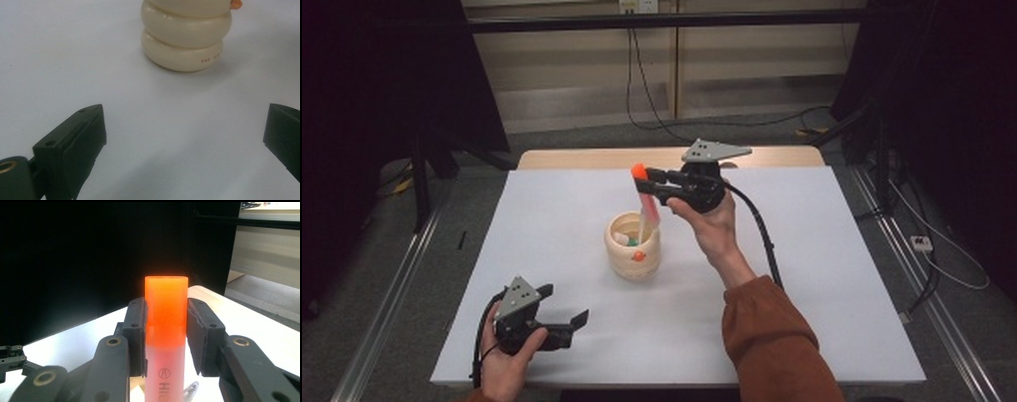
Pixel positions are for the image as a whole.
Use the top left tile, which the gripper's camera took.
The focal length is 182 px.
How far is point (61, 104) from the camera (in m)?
0.168
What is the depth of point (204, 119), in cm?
17.4
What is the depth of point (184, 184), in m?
0.132
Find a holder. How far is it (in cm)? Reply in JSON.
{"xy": [186, 33], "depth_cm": 17.6}
